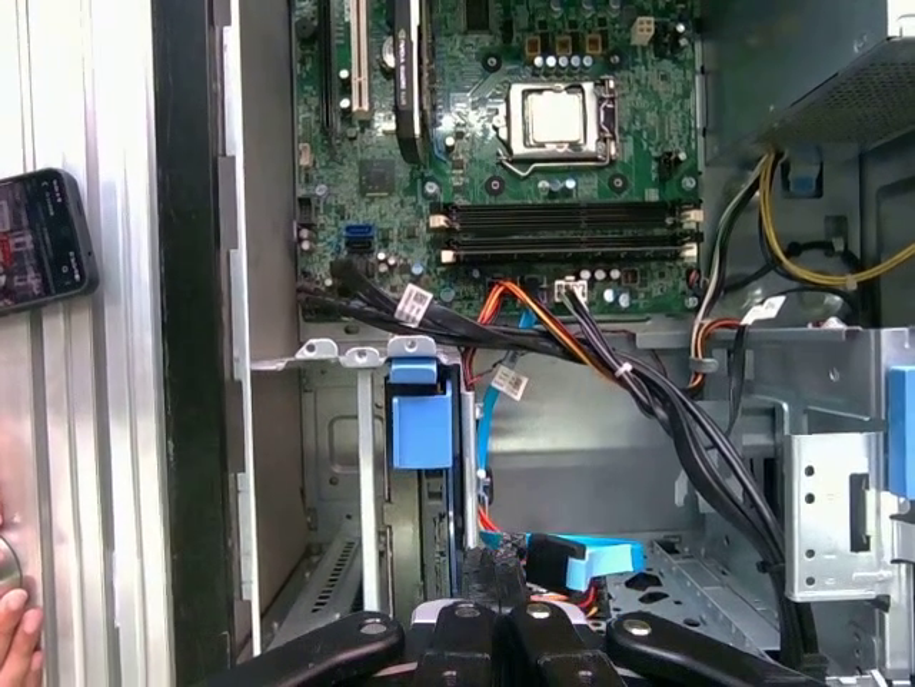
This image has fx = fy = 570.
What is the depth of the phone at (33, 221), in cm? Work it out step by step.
True size ≈ 8.0 cm
Endpoints: (23, 175), (51, 302)
Apparent size = √((51 − 23)² + (302 − 175)²) = 130 px
Distance from the camera = focal length × true size / apparent size = 570 × 8.0 / 130 = 35.1 cm
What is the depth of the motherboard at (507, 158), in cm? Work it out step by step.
True size ≈ 24.3 cm
Endpoints: (298, 158), (698, 158)
Apparent size = 698 − 298 = 400 px
Distance from the camera = focal length × true size / apparent size = 570 × 24.3 / 400 = 34.6 cm
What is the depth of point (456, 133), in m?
0.340
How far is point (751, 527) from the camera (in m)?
0.236
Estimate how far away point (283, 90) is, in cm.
32.5
